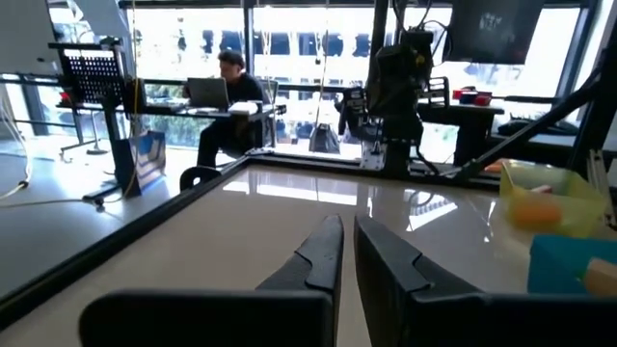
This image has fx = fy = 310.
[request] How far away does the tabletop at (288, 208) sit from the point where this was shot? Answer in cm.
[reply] 57.0cm
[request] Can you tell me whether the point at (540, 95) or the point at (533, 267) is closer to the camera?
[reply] The point at (533, 267)
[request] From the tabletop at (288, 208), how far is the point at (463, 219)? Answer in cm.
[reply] 31.1cm
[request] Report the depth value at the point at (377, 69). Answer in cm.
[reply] 54.4cm
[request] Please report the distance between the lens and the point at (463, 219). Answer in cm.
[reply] 55.0cm
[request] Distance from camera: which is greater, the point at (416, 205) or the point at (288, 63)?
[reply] The point at (288, 63)
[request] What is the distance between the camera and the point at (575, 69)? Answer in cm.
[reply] 312.0cm
